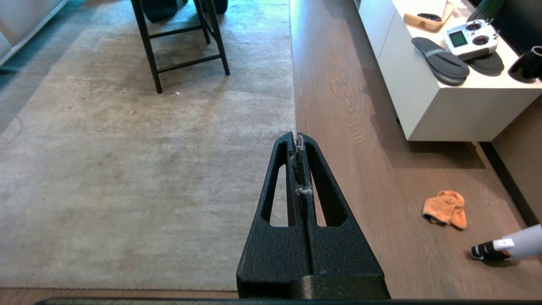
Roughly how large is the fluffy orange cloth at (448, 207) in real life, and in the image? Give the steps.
Physical size ≈ 15.1 cm
Edges: (425, 202), (464, 211)
Size in pixels = √((464 − 425)² + (211 − 202)²) = 40 px
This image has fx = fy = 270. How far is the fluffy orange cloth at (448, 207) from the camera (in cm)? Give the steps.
Depth = focal length × physical size ÷ size in pixels = 270 × 15.1 ÷ 40 = 101.9 cm
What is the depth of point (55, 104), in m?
1.46
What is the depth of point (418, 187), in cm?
118.1
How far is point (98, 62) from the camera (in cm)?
169.4
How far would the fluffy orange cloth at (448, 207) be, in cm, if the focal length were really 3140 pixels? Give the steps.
Depth = focal length × physical size ÷ size in pixels = 3140 × 15.1 ÷ 40 = 1185.3 cm
